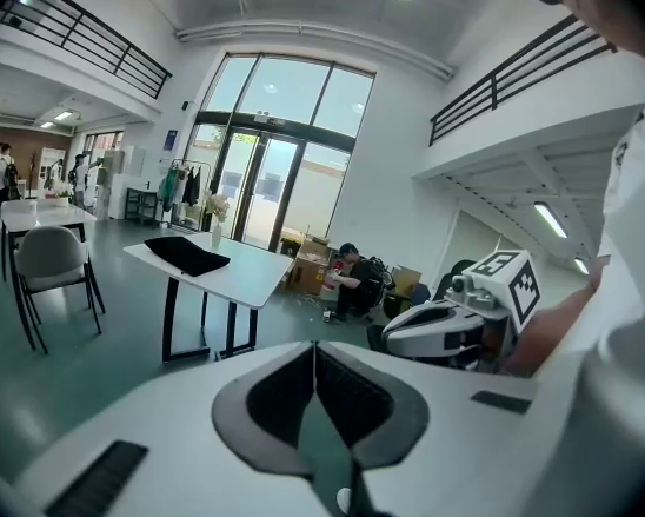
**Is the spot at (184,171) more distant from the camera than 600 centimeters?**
No

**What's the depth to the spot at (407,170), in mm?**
2942 millimeters

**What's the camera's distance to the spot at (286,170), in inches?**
126.2 inches

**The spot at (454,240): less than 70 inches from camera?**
No

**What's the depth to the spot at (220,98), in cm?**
271.9 centimeters

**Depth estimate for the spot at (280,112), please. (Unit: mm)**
2882 millimeters

